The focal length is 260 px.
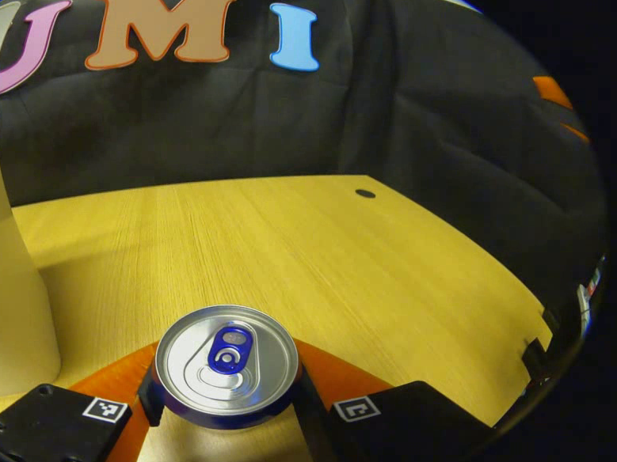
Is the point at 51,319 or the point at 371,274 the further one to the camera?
the point at 371,274

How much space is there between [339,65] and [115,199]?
72.7 cm

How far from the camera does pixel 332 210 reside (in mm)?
482

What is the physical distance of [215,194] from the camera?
17.96 inches

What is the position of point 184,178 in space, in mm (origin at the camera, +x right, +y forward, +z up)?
(-313, 575, 159)

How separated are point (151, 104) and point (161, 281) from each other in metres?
0.468

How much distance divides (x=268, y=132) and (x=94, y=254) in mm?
552

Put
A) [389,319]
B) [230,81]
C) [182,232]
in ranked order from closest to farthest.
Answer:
[389,319]
[182,232]
[230,81]

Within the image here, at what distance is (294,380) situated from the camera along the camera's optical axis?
0.098 m

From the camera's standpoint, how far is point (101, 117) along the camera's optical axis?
1.152ft

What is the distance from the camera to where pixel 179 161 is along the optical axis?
1.774 ft

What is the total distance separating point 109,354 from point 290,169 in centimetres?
69.0

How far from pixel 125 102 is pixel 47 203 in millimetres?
314

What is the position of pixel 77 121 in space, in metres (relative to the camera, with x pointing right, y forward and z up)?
(-0.464, 0.314, 0.286)

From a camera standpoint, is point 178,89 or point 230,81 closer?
point 178,89

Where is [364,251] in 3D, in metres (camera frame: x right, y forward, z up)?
(0.087, 0.374, -0.033)

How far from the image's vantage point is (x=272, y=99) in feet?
1.900

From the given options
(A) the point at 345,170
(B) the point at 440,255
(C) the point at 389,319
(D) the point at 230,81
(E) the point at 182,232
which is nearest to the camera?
(C) the point at 389,319

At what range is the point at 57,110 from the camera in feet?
0.863

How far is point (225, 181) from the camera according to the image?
0.524m

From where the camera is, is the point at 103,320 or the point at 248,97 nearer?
the point at 103,320

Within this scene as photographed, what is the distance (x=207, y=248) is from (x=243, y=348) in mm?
234

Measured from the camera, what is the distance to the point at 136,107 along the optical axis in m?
0.395
